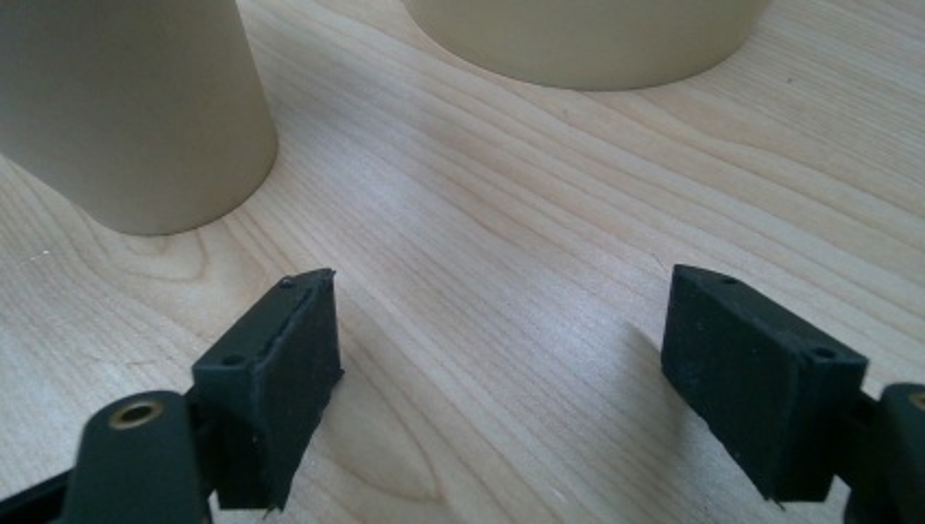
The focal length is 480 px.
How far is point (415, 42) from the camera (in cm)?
15.9
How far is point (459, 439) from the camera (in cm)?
9.6
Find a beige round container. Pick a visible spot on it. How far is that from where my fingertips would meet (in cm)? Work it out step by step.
Where the fingertips would meet: at (498, 298), depth ~ 11.2 cm
Beige round container: at (579, 44), depth ~ 13.3 cm
Ahead = object depth - fingertip depth = 13.3 - 11.2 = 2.1 cm
Right of the fingertips ~ 2.4 cm
Down from the fingertips ~ -7.0 cm
Distance = sqrt(ahead**2 + right**2 + down**2) = sqrt(2.1**2 + 2.4**2 + (-7.0)**2) = 7.7 cm
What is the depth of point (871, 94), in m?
0.146
